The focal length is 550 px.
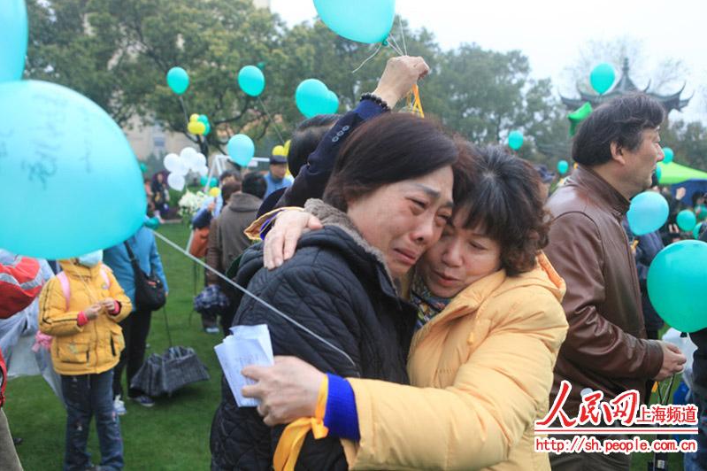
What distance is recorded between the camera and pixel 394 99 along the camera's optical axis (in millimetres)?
1807

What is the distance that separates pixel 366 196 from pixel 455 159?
0.82ft

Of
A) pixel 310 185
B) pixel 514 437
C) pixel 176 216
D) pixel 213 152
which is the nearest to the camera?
pixel 514 437

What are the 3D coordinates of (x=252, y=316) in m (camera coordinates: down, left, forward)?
(0.18, 0.22, 1.22)

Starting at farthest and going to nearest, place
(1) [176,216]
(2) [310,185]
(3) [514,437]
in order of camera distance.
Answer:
(1) [176,216] → (2) [310,185] → (3) [514,437]

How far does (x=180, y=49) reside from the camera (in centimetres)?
2349

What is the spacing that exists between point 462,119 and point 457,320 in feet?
114

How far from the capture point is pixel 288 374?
43.8 inches

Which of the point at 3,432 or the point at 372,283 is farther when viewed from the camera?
the point at 3,432

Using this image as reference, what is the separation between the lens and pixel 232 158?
7779 millimetres

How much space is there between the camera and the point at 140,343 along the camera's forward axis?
5300 mm

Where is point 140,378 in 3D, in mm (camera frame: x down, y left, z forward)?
(1327, 1981, 5101)

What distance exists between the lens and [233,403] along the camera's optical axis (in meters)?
1.28

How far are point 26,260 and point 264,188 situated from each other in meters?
3.57

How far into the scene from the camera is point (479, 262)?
1662 mm

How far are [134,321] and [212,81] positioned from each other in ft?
59.9

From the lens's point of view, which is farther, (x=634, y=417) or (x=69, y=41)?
(x=69, y=41)

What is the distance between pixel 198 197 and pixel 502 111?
29877mm

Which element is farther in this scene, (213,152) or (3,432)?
(213,152)

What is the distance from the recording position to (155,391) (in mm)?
5066

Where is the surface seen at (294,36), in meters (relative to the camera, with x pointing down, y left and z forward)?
(-8.62, 2.57, 23.80)

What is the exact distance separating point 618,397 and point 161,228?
58.7 ft

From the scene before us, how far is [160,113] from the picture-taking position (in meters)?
22.8
